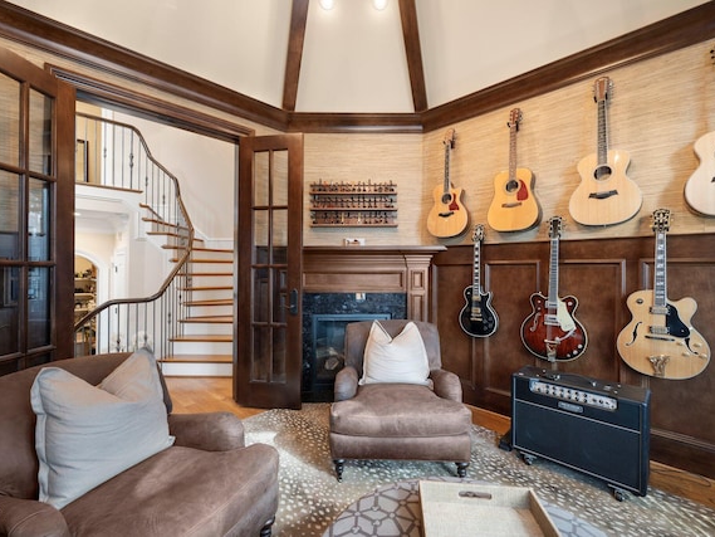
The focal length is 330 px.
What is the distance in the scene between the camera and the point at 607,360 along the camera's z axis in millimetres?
2356

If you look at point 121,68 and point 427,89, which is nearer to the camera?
point 121,68

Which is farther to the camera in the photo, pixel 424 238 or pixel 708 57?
pixel 424 238

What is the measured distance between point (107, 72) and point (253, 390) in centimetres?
276

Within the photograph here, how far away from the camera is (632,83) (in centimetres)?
226

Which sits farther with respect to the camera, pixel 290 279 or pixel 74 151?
pixel 290 279

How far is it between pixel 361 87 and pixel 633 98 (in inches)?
87.3

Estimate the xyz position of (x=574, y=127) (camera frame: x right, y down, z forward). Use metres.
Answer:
(1.66, -1.07, 2.50)

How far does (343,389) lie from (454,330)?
4.73 ft

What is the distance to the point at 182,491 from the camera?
1157mm

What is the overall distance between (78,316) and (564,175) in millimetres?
8302

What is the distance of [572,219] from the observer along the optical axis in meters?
2.50

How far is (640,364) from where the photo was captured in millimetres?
2141

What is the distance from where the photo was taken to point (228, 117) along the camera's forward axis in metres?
3.06

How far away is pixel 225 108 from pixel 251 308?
186 cm

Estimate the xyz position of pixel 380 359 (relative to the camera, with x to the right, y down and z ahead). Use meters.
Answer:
(0.16, 0.65, 2.36)

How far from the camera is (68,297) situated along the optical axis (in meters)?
2.08

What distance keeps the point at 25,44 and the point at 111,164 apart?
3.74 m

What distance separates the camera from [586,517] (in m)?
1.65

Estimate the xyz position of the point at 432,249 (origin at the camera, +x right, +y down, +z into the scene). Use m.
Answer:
(0.70, -0.18, 3.06)

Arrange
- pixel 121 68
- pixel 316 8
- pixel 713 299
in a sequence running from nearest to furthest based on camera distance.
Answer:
pixel 713 299, pixel 121 68, pixel 316 8

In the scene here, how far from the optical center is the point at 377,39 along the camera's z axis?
3107mm

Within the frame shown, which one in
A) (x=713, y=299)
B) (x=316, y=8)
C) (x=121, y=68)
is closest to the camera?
(x=713, y=299)
